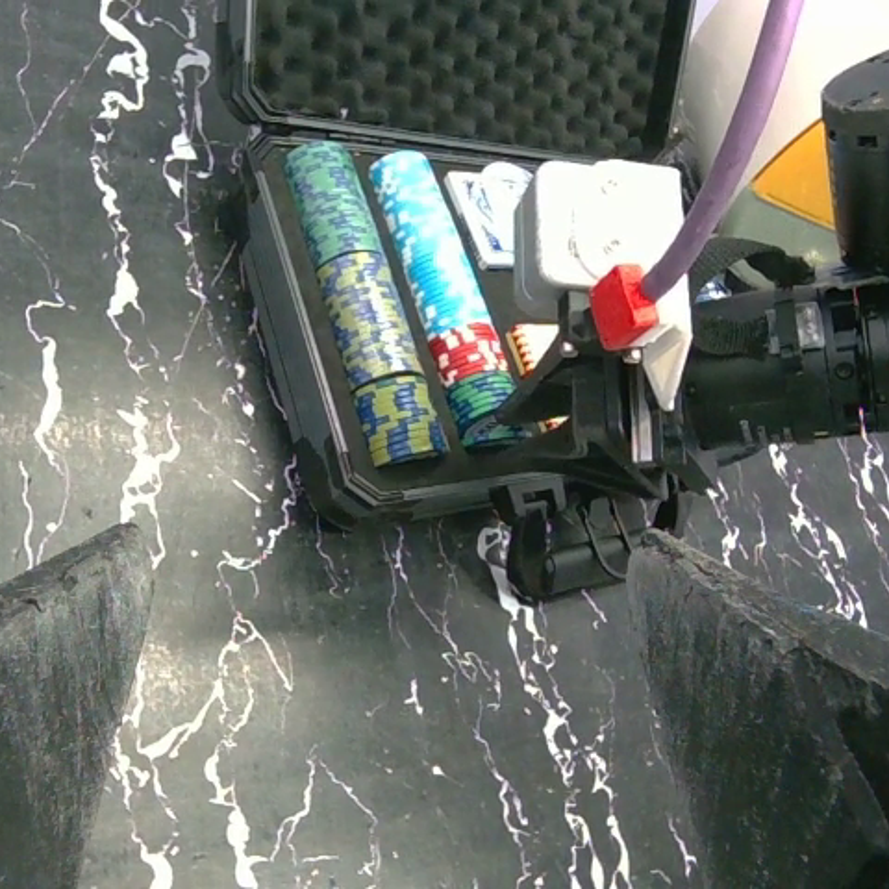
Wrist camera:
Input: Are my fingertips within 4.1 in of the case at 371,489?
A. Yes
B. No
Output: B. No
